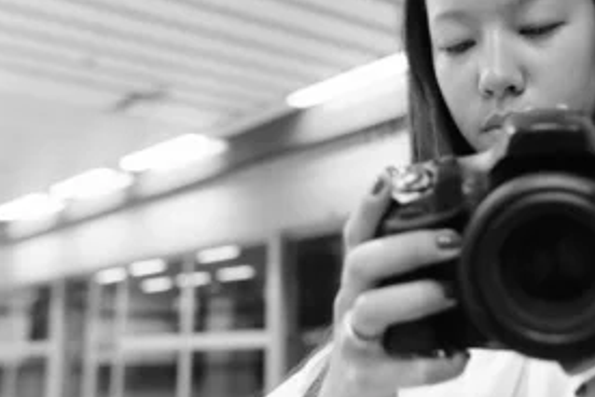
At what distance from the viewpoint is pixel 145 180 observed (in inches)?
372

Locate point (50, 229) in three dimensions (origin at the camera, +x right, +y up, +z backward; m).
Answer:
(-3.23, -0.40, -11.54)

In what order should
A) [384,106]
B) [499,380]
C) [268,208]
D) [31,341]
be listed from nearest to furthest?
[499,380] < [384,106] < [268,208] < [31,341]

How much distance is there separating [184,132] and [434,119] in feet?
22.2

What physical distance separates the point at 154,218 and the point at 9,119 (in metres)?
2.44

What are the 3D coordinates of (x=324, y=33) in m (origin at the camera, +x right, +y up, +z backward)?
(0.17, 1.02, -5.28)

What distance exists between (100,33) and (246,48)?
3.02ft

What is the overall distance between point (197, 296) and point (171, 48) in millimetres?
3906

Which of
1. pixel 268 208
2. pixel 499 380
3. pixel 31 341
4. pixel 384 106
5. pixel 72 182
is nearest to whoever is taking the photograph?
pixel 499 380

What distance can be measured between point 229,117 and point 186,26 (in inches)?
79.9

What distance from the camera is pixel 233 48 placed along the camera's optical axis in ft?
18.3

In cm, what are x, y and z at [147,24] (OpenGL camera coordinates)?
(-89, 104, -514)

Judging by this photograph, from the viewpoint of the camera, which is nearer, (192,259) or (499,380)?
(499,380)

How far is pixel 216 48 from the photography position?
18.2 feet

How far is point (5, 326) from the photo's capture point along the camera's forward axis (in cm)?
1316

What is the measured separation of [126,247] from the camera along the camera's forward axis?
9.86 meters

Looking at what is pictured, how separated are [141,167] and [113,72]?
317 centimetres

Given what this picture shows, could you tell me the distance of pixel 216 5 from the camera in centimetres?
490

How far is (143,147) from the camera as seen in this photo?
829 centimetres

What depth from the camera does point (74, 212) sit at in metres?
10.9

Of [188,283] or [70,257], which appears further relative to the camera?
[70,257]

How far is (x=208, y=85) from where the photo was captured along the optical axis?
6317 mm

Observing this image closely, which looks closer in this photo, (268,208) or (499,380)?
(499,380)
